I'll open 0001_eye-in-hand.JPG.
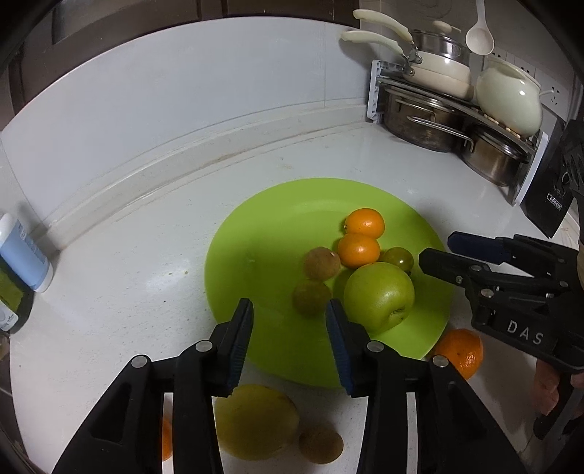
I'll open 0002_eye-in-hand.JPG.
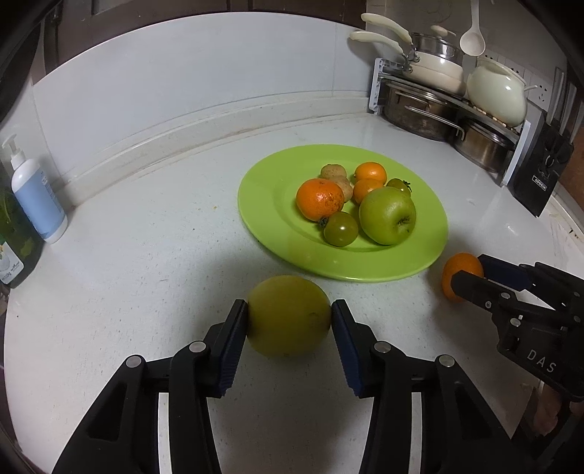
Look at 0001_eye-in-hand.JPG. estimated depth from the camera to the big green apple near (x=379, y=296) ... 125 mm
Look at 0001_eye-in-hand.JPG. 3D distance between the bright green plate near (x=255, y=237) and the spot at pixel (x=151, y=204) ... 192 mm
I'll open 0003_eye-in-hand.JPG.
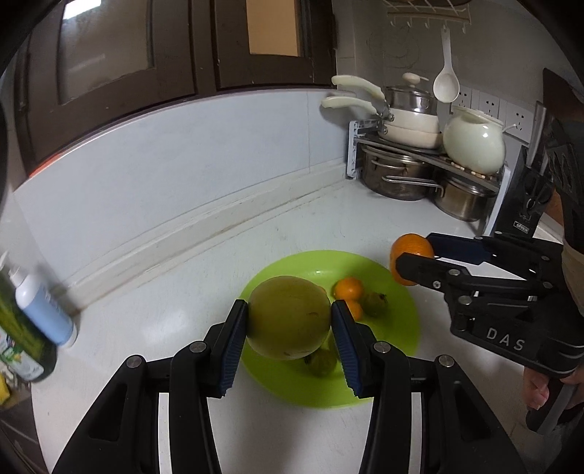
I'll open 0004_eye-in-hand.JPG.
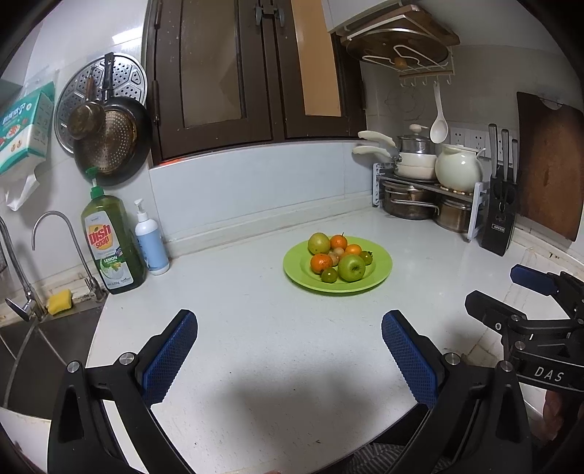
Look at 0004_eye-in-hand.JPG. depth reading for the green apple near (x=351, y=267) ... 374 mm
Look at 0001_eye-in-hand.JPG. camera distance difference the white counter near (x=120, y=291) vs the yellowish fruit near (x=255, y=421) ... 100 mm
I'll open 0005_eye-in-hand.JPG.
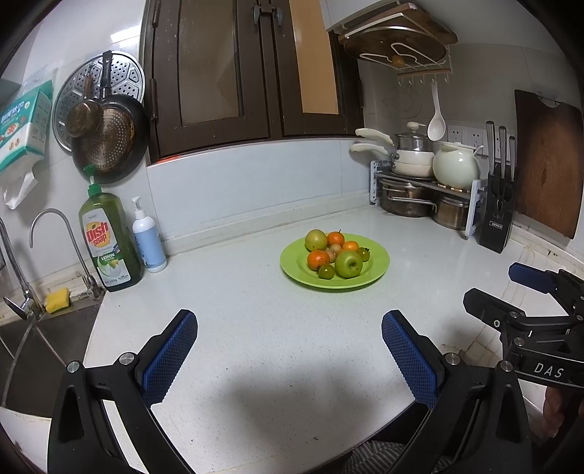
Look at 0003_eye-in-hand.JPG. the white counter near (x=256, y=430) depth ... 160 mm
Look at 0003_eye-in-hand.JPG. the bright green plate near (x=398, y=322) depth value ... 232 mm
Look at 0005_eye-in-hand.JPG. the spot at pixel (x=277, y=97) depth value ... 590 mm
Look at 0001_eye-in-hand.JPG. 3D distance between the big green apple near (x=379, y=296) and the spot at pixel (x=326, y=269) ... 51 mm
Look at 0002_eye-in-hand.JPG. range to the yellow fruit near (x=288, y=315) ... 100 mm
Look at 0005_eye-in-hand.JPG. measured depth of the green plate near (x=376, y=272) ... 381 mm
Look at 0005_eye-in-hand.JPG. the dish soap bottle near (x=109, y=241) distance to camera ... 365 mm
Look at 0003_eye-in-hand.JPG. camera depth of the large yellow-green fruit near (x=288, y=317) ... 98 mm
